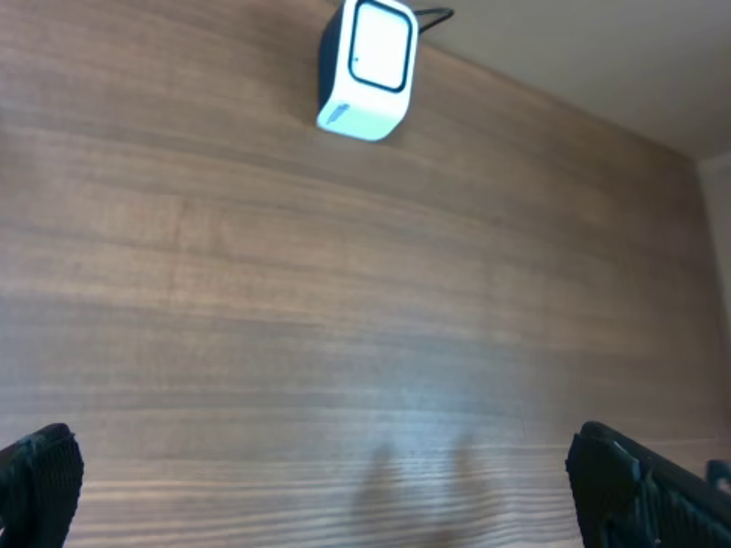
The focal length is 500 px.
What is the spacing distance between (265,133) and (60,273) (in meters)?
0.234

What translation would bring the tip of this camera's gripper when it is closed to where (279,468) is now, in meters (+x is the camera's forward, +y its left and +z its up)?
(0.332, 0.067, -0.136)

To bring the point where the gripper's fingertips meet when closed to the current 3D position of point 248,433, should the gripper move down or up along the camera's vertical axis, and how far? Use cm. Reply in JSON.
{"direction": "down", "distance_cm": 10.3}

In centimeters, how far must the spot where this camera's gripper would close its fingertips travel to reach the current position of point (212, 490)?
35.1

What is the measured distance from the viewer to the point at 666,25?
643mm

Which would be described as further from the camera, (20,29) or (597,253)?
(597,253)

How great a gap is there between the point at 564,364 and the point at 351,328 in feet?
1.044

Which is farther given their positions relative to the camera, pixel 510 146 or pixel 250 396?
pixel 510 146

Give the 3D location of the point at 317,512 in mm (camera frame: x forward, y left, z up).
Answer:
(437, 43, -213)

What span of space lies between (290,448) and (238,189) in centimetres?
24.3

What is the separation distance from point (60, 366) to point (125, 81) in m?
0.254

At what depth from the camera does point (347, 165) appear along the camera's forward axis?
1.766ft

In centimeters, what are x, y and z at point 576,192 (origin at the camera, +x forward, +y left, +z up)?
(75.1, -30.8, 12.0)

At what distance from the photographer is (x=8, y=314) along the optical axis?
34.2 centimetres

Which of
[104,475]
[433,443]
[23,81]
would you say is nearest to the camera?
[104,475]

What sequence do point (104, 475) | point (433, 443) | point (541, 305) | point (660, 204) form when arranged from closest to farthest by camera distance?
point (104, 475)
point (433, 443)
point (541, 305)
point (660, 204)

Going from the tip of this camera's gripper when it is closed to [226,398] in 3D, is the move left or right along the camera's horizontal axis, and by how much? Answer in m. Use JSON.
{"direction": "left", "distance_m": 0.111}

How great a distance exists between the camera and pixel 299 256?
483 millimetres

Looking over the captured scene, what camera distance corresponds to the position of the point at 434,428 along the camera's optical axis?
0.525m

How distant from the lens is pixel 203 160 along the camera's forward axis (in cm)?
45.0

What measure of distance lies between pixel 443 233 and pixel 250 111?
10.18 inches

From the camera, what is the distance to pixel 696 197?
0.948 metres

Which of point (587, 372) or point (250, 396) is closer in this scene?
point (250, 396)

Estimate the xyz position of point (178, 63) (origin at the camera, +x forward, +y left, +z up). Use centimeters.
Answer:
(45.8, 17.8, 20.2)

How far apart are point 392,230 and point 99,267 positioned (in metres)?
0.299

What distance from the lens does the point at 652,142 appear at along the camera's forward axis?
90.8cm

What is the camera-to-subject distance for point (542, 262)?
676 mm
